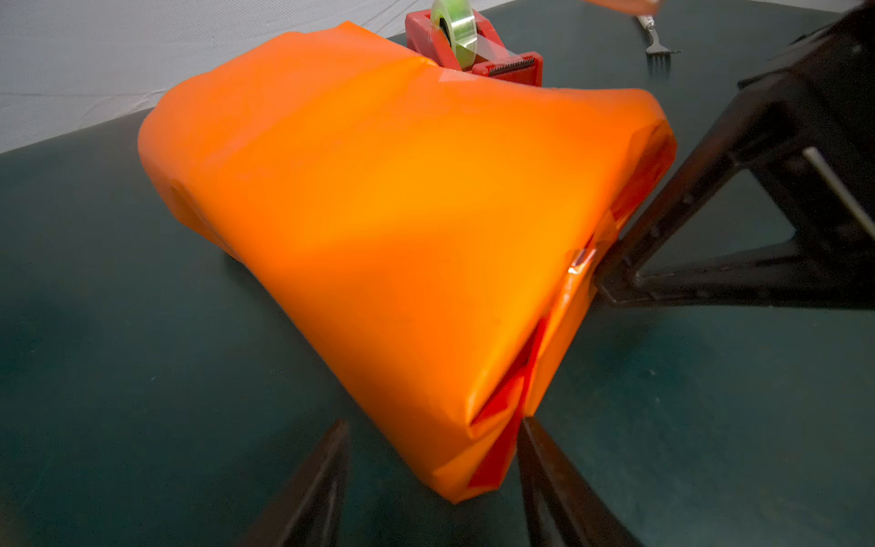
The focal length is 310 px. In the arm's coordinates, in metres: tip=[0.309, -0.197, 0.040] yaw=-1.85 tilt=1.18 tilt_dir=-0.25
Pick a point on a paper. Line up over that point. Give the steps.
Paper: at (378, 213)
Going straight down, the gripper lands at: (429, 442)
Offset right in the image ≈ -0.013 m
Offset up in the image ≈ 0.051 m
Image right, in the arm's axes = (cos(yaw), sin(yaw)) = (cos(-1.85), sin(-1.85)) = (-0.276, -0.961)
Image up, in the arm's axes = (-sin(yaw), cos(yaw)) = (0.961, -0.276)
Move = offset right × image right + offset up × image up = -0.013 × (-0.276, -0.961) + 0.051 × (0.961, -0.276) = (0.053, -0.002) m
New position = tip + move = (0.309, -0.197) + (0.053, -0.002) = (0.362, -0.199) m
Distance to move = √(0.053² + (-0.002)²) = 0.053 m
Lined up already (within 0.02 m)? 0.053 ≥ 0.02, so no
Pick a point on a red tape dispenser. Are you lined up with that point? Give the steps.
Red tape dispenser: at (468, 42)
Going straight down, the gripper lands at: (429, 442)
Offset right in the image ≈ 0.034 m
Offset up in the image ≈ 0.242 m
Image right, in the arm's axes = (cos(yaw), sin(yaw)) = (cos(-1.85), sin(-1.85)) = (-0.276, -0.961)
Image up, in the arm's axes = (-sin(yaw), cos(yaw)) = (0.961, -0.276)
Move = offset right × image right + offset up × image up = 0.034 × (-0.276, -0.961) + 0.242 × (0.961, -0.276) = (0.223, -0.099) m
New position = tip + move = (0.309, -0.197) + (0.223, -0.099) = (0.532, -0.296) m
Distance to move = √(0.223² + (-0.099)²) = 0.244 m
Lined up (within 0.02 m)? 0.244 ≥ 0.02, so no
